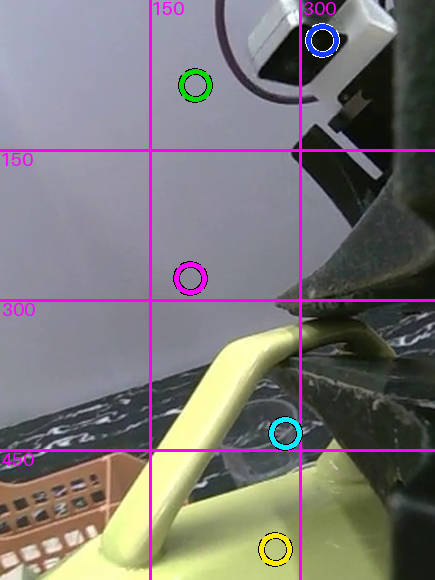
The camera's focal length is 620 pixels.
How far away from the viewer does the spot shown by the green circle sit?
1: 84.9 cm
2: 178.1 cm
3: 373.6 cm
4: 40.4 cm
1
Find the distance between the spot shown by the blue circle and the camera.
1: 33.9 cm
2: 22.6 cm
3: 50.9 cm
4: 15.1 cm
1
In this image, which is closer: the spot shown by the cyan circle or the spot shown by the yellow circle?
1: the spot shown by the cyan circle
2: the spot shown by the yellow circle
2
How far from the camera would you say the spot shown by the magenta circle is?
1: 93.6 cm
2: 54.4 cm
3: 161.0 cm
1
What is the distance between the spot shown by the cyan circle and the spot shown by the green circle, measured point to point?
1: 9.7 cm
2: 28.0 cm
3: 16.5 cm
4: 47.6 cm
4
